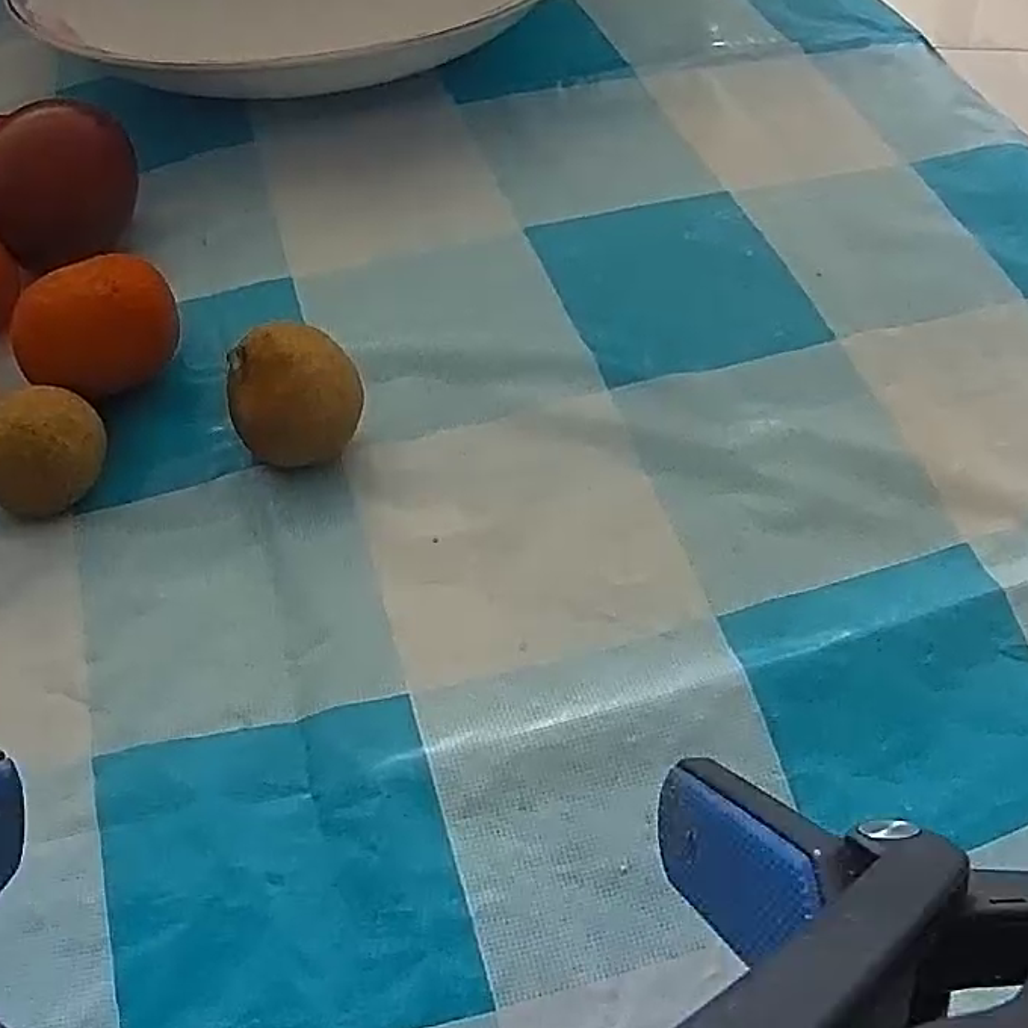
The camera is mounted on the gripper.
- In a left-right mirrored copy of this photo, which side shows the blue-and-white checked cloth located at (792, 437), right or left?
- Left.
- Is the claim 'the brownish fruit located at (297, 396) is not on the right side of the photo' correct?
- Yes.
- Turning the image 90 degrees clockwise, in which half would the brownish fruit located at (297, 396) land, top or bottom?
- Top.
